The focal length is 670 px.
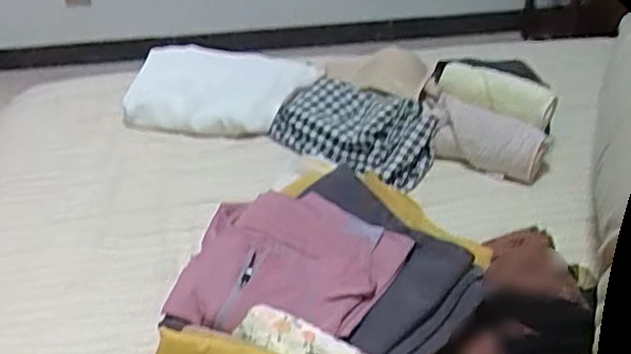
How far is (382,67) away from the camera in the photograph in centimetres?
111.3

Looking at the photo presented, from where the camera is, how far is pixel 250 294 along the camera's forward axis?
2.195 feet

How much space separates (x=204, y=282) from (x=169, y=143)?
0.382 m

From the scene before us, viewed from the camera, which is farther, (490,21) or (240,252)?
(490,21)

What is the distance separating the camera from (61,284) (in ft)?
2.631

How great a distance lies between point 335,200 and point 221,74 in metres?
0.452

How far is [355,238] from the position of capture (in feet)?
2.335

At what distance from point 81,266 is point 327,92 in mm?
414

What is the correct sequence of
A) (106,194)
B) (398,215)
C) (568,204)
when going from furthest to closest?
(106,194)
(568,204)
(398,215)

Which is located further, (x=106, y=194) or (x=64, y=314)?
(x=106, y=194)

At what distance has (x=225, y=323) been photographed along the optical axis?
2.107ft

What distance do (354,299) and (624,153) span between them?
0.323 meters

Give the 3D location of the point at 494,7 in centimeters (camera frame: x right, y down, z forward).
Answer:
(46.7, -44.2, 175.5)

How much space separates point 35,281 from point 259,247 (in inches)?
11.76

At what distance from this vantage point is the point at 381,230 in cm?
72.1

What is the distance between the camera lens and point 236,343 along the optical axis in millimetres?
588

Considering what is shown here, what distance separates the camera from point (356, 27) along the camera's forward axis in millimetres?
1958

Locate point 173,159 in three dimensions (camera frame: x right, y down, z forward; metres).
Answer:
(-0.207, -0.025, 0.983)

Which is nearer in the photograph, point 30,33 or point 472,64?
point 472,64

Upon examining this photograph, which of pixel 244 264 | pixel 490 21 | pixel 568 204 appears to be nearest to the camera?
pixel 244 264

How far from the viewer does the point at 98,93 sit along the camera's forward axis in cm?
118.5

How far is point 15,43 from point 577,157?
171.1 cm

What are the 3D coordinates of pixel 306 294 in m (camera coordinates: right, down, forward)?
(-0.009, 0.117, 0.669)
